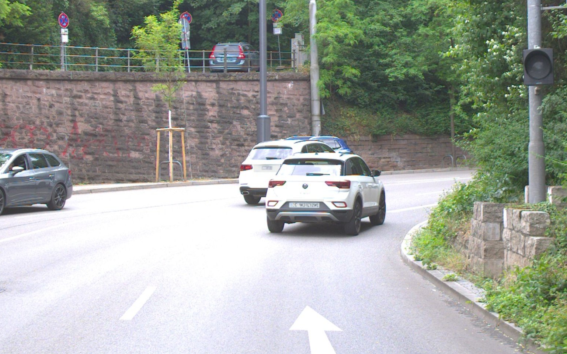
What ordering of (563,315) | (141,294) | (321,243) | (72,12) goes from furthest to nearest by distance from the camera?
(72,12) > (321,243) > (141,294) > (563,315)

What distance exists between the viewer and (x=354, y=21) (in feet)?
167

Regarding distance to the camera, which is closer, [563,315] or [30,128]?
[563,315]

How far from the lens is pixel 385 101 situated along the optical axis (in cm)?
5380

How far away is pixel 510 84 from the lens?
20682mm

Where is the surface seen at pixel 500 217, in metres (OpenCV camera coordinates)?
(2.70, 0.50, 15.77)

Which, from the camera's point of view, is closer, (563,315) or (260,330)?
(563,315)

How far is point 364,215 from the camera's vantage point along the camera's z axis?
2406cm

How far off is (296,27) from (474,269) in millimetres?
48482

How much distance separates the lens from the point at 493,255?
15.9 metres

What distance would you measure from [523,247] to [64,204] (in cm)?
1767

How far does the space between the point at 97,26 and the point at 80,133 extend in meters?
15.9

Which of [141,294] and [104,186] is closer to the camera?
[141,294]

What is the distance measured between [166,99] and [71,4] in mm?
10084

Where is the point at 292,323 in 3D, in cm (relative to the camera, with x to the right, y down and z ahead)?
(9, 141, 1219)

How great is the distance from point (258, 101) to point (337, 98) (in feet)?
15.7

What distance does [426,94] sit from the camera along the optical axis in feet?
181

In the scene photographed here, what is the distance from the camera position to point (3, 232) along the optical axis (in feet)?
76.4

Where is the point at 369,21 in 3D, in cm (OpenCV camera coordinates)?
(347, -626, 5115)

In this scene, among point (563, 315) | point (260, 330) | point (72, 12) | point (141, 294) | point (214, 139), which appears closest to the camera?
point (563, 315)

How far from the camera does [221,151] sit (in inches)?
1856

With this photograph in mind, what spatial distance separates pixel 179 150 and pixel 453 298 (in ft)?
93.5

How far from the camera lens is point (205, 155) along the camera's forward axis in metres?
46.5
